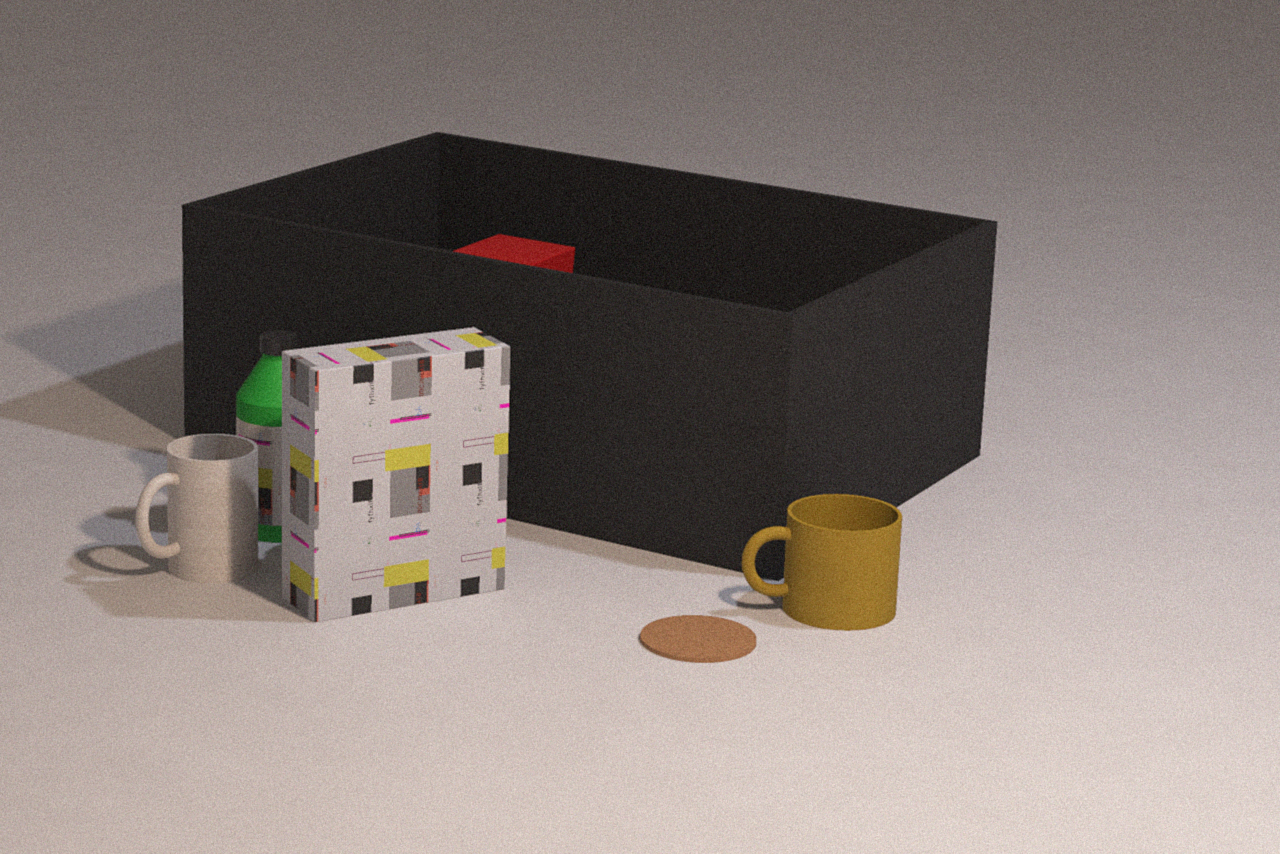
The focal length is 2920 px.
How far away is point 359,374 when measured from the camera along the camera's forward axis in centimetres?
217.8

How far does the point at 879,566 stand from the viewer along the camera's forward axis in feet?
7.332

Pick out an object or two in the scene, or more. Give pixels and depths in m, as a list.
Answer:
- mug [835,562]: 2.226 m
- box [394,472]: 2.217 m

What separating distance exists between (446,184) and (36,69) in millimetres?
1569

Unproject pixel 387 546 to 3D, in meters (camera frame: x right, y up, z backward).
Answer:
(-0.193, -0.091, -2.232)

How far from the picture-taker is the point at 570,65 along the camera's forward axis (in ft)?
14.601

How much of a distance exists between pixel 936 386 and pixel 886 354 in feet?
0.400

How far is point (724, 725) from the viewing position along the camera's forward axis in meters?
2.059

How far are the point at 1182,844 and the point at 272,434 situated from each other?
2.741ft

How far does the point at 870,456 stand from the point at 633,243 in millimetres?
442

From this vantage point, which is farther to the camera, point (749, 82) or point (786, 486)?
point (749, 82)

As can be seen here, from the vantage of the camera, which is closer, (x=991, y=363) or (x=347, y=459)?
(x=347, y=459)

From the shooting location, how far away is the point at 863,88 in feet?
14.297

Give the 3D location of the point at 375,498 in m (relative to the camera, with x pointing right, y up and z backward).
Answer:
(-0.200, -0.054, -2.215)

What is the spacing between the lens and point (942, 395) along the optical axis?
256.8cm

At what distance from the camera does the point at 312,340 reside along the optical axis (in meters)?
2.518

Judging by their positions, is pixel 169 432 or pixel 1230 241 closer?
pixel 169 432

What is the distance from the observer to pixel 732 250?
8.994 feet
